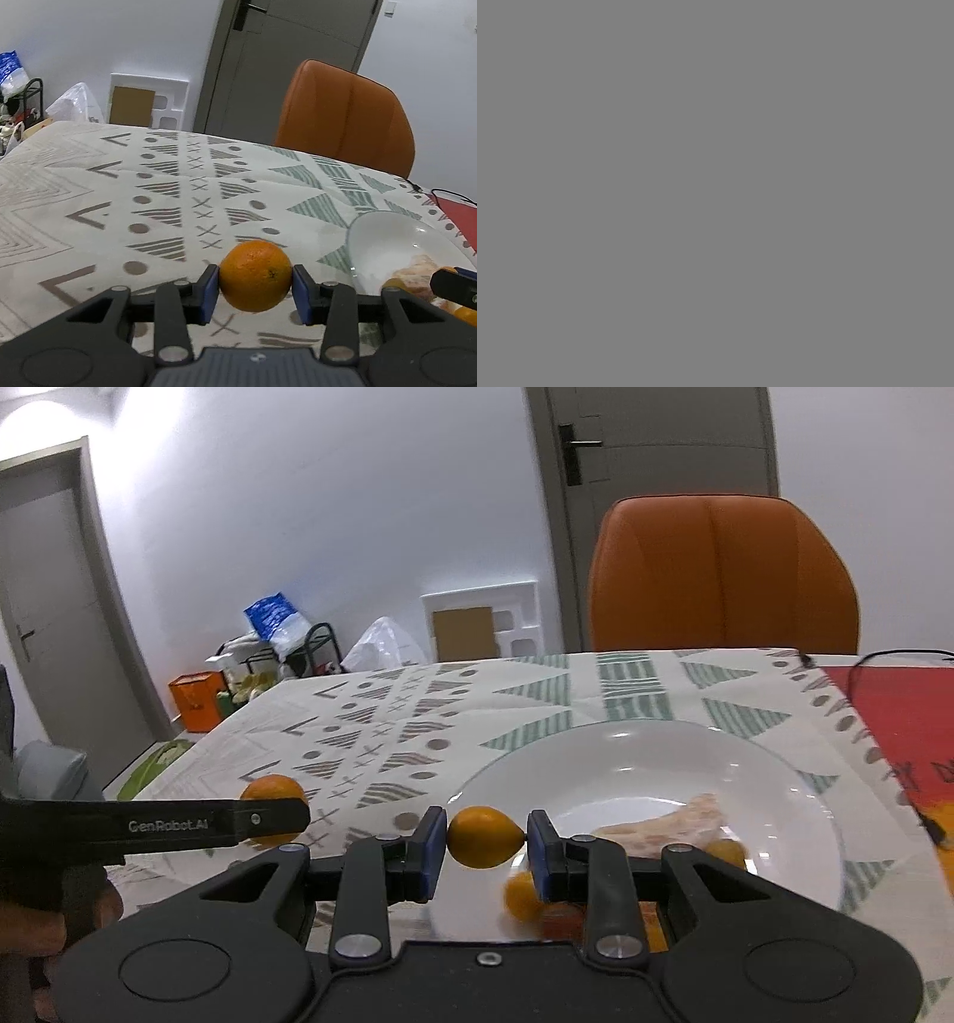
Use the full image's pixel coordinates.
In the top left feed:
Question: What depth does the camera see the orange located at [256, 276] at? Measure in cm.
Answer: 12.1 centimeters.

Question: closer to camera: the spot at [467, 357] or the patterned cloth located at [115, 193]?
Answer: The spot at [467, 357].

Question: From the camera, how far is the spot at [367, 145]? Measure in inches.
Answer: 31.0 inches.

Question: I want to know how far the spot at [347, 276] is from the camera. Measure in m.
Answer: 0.251 meters.

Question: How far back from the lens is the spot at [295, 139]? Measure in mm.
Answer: 655 millimeters.

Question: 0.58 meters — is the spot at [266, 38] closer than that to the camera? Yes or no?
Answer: No.

